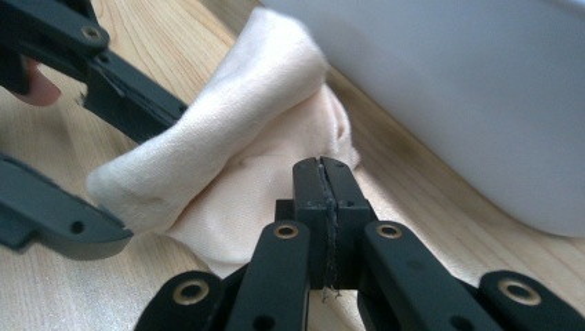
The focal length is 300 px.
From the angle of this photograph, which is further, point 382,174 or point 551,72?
point 382,174

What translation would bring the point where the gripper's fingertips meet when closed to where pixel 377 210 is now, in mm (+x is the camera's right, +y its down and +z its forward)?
(26, 12, 9)

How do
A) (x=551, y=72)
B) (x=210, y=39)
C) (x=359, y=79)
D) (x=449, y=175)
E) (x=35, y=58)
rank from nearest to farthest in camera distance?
(x=551, y=72) → (x=35, y=58) → (x=449, y=175) → (x=359, y=79) → (x=210, y=39)

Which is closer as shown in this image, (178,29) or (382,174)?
(382,174)

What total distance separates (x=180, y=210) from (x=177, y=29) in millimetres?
156

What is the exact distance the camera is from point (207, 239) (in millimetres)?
101

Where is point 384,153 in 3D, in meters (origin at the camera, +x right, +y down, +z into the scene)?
(0.041, -0.005, 0.134)

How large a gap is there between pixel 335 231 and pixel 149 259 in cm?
9.0

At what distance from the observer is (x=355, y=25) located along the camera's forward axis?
123mm

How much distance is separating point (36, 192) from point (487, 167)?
133mm

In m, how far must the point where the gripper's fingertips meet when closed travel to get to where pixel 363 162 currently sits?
0.032

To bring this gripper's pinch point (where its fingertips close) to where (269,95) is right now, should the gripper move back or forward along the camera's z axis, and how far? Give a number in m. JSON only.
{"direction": "back", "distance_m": 0.032}

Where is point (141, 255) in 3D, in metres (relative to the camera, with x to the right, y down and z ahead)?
(-0.062, 0.037, 0.123)

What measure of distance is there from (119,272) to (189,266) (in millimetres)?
30

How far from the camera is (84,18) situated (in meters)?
0.097

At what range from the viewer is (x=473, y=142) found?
0.103 meters

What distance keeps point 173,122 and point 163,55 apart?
4.56 inches

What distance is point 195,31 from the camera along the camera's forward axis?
0.200m

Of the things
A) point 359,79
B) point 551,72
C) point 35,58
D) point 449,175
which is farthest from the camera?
point 359,79

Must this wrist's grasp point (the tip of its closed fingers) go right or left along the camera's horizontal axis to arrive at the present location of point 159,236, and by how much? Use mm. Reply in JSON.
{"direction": "left", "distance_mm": 65}

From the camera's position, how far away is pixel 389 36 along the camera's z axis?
10.8 centimetres

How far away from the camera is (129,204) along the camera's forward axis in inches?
3.56

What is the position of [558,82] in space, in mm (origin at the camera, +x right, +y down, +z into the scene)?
(60, -19, 68)

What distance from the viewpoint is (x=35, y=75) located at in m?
0.123

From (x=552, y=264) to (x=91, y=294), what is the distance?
171 mm

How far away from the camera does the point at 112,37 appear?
208 millimetres
